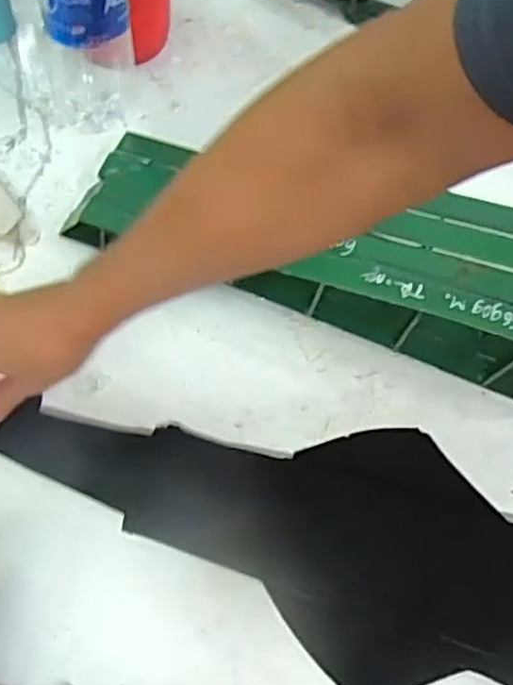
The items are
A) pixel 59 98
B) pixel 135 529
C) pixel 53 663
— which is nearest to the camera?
pixel 53 663

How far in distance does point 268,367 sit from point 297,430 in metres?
0.06

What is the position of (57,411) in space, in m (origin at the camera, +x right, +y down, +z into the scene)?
(-0.168, 0.058, 0.567)

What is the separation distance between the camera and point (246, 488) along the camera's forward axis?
1.810 feet

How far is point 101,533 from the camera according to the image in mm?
529

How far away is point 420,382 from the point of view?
0.62 m

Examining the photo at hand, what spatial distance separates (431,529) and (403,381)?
13.2 cm

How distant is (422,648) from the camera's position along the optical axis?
0.51 meters

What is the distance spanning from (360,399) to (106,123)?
40.4 cm

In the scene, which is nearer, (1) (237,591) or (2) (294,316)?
(1) (237,591)

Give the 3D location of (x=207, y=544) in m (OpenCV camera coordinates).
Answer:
(-0.038, 0.157, 0.536)

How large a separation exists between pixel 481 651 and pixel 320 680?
118mm

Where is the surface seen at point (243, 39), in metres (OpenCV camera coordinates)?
(-0.016, -0.374, 0.801)

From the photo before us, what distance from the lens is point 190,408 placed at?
583 mm

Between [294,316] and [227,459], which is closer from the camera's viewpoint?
[227,459]

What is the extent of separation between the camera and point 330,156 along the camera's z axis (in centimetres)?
32.1

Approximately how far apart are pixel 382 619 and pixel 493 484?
0.15 m

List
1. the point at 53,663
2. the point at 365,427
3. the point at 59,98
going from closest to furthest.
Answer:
the point at 53,663
the point at 365,427
the point at 59,98

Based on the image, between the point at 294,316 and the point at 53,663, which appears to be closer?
the point at 53,663

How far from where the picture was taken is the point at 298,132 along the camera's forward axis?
31.6 cm

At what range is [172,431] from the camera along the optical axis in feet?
1.84

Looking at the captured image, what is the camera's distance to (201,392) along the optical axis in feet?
1.94

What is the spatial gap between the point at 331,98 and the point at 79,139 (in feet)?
1.56
